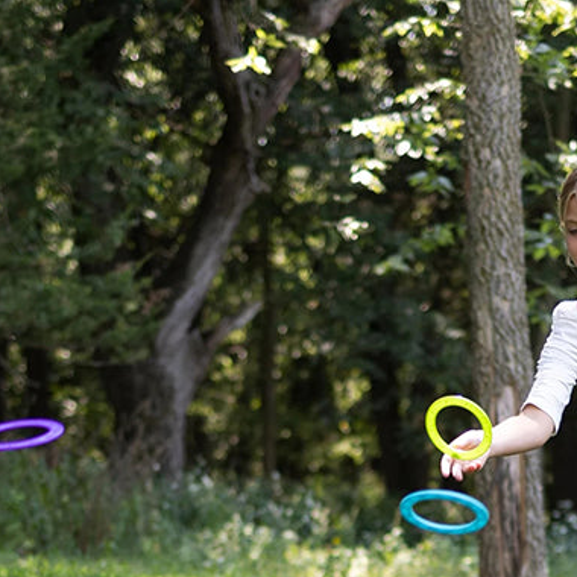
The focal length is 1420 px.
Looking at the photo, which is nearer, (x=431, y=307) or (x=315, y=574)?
(x=315, y=574)

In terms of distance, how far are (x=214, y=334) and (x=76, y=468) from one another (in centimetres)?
312

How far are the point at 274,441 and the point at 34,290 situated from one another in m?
8.98

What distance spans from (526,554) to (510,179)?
2.22m

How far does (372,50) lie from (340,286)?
3.17 meters

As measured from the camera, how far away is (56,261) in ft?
43.8

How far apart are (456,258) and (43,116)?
8979 mm

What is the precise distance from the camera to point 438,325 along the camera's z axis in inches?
733

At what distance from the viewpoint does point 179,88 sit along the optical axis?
1895 cm

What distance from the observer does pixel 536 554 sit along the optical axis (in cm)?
845

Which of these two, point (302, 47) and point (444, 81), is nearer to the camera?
point (444, 81)

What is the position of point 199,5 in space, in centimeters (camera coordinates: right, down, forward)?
(-92, -293, 1475)

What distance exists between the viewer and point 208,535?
13.9m

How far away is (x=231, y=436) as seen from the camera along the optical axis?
84.8 ft

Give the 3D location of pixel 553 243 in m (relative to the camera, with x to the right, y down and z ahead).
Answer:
(1.84, -0.31, 9.94)

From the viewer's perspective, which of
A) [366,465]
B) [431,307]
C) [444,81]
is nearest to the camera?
[444,81]

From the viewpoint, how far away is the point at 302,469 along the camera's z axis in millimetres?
26799

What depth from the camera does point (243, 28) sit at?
15350 mm

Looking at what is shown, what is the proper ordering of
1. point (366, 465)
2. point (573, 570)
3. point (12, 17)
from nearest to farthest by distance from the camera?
1. point (12, 17)
2. point (573, 570)
3. point (366, 465)

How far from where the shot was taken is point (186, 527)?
1460 centimetres

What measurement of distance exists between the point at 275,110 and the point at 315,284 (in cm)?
450

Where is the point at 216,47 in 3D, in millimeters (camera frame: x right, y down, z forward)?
(-762, -2534, 14997)

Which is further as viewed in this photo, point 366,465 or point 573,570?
point 366,465
